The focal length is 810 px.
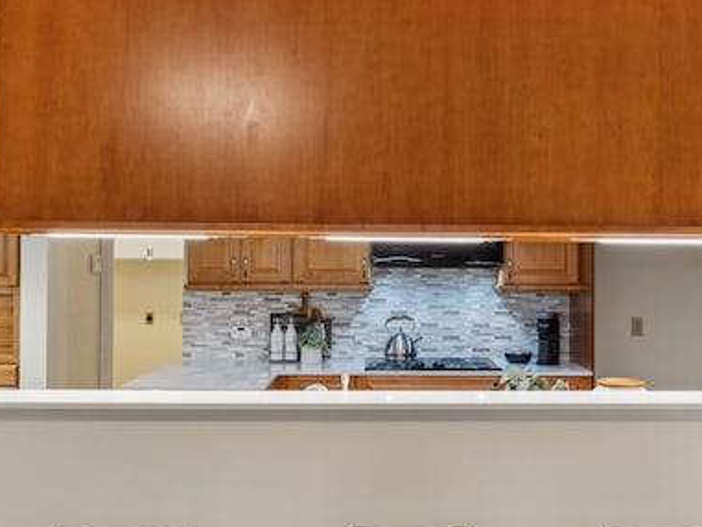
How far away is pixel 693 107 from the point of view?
94.6 inches

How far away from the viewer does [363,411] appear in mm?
2362

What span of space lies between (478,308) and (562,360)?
67 cm

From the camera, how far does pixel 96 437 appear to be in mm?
2413

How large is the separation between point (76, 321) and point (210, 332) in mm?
902

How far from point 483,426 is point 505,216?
635mm

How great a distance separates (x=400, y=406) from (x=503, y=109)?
0.94 meters

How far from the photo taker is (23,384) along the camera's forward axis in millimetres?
5110

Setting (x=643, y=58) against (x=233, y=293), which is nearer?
(x=643, y=58)

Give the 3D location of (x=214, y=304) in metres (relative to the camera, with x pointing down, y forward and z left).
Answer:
(0.28, 5.54, 0.91)

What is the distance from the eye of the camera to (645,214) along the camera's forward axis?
2418 mm

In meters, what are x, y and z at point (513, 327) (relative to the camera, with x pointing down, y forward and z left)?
(0.43, 5.37, -1.09)

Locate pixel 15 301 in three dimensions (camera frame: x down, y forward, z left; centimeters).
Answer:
(23, 513, 204)

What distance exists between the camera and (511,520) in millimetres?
2349

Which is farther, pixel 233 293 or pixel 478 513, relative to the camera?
pixel 233 293

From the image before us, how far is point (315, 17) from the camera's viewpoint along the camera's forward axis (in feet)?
8.13

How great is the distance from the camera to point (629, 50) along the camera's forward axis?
7.94ft

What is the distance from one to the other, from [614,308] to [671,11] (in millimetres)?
3223

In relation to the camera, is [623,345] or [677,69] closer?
[677,69]

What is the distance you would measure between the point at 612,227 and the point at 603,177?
0.51 ft

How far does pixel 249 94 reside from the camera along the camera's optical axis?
2.48 meters
